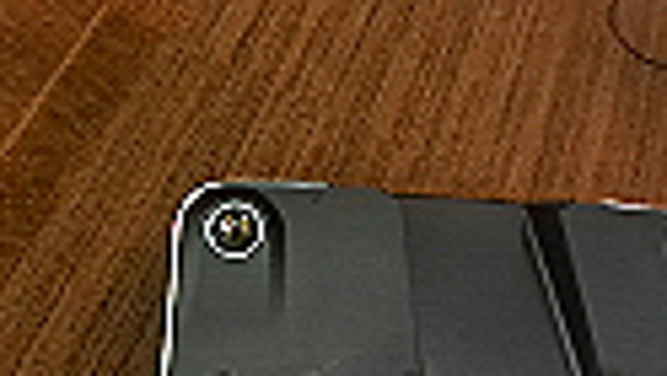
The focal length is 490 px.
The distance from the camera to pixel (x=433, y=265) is 20in.
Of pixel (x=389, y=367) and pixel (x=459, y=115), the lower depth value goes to pixel (x=389, y=367).
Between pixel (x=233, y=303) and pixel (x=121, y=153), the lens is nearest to pixel (x=233, y=303).
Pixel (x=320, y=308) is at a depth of 17in.
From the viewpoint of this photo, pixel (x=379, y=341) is 17in away.
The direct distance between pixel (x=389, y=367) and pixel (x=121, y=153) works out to 20in.
